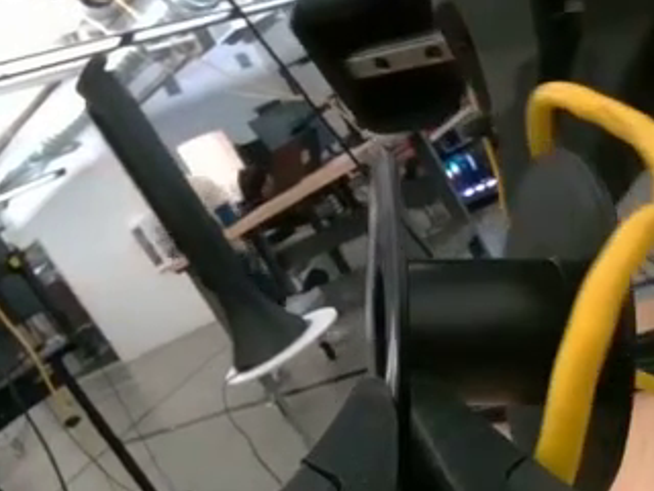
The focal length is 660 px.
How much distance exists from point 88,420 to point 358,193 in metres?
1.541

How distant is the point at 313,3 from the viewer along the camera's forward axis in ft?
0.731

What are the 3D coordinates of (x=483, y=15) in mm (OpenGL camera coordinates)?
(43, 62, -183)

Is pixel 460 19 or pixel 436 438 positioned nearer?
pixel 436 438

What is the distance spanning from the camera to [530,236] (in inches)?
5.94

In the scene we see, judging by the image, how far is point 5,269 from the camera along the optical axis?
8.040 feet

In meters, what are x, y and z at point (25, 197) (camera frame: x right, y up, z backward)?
(-2.072, 0.325, -4.613)

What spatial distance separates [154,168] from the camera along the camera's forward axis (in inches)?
74.67

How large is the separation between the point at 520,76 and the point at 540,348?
83mm

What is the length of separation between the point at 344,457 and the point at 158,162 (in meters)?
1.909

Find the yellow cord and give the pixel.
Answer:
[601, 303]

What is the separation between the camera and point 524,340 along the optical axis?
4.89 inches

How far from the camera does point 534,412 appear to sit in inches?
5.25

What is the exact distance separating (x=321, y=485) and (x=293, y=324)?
193.3 centimetres

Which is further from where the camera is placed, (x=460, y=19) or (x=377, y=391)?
(x=460, y=19)

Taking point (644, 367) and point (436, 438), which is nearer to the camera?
point (436, 438)

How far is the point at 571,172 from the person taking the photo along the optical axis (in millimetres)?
142

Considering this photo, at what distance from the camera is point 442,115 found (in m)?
0.243
